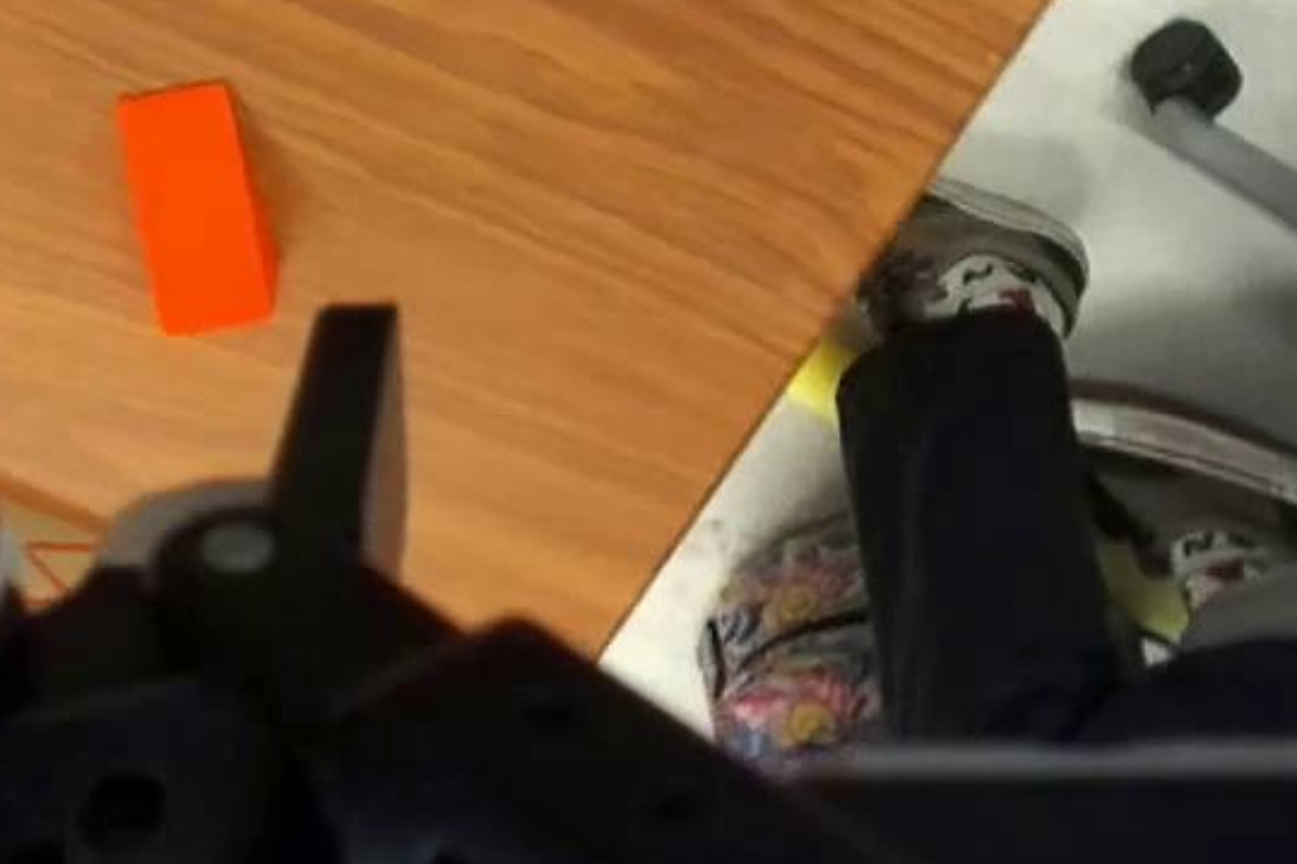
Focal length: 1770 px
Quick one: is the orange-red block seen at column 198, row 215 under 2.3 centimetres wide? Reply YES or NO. NO
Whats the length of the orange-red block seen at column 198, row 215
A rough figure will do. 7 centimetres
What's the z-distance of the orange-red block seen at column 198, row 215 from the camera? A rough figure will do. 48 centimetres
